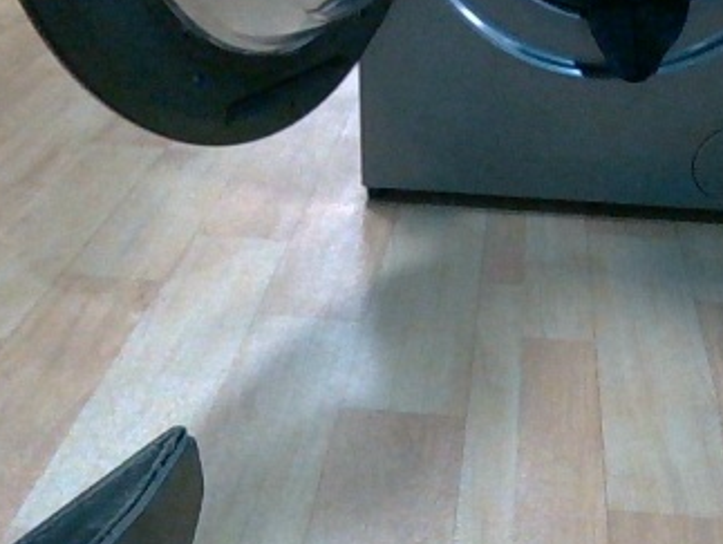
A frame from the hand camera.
range offset the spot at pixel (301,343) behind the spot at pixel (661,518) (millimeters)	233
range offset the spot at pixel (529,254) behind the spot at pixel (30,390) (millimeters)	217
range offset the spot at pixel (471,242) behind the spot at pixel (216,480) (millimeters)	356
d(the spot at pixel (661,518), the spot at pixel (301,343)) (millimeters)	436
distance between the spot at pixel (216,480) and the spot at pixel (30,390) (millimeters)	245
Euclidean distance the spot at pixel (529,254) to the spot at pixel (571,542) (millimeters)	491
